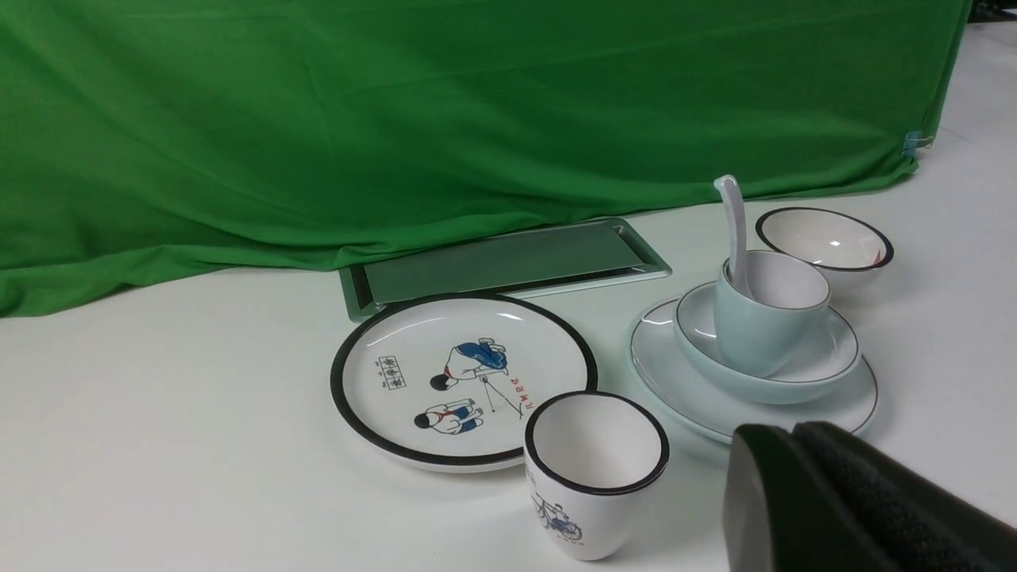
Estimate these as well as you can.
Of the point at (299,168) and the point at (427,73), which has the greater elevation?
point at (427,73)
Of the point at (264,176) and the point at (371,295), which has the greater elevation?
point at (264,176)
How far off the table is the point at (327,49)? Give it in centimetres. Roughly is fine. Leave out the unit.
19
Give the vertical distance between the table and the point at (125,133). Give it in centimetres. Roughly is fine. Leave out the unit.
13
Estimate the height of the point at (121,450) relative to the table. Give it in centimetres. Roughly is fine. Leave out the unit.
0
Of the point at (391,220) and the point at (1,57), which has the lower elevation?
point at (391,220)
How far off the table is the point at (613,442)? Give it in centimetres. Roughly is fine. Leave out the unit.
5
